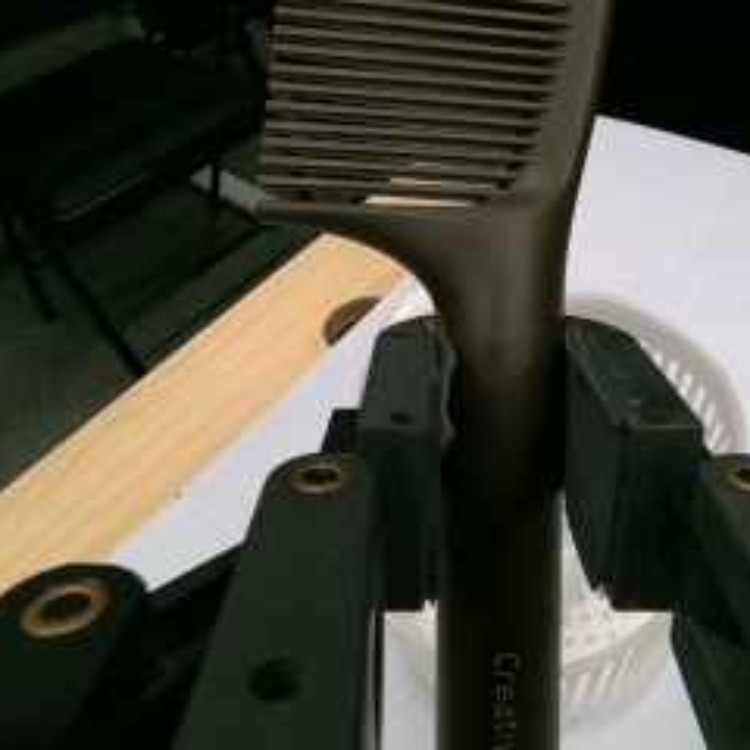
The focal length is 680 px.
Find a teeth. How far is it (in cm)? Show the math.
Location: (410, 79)
Opposite edges: (270, 101), (548, 101)
Apparent span = 548 - 270 = 278 px
Real span ≈ 4.2 cm
Depth = focal length * real span / apparent span = 680 * 4.2 / 278 = 10.3 cm
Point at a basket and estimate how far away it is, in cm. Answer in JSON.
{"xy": [610, 664], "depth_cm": 17.8}
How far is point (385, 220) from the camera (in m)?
0.100
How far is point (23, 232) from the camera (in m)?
1.319
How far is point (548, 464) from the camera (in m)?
0.101
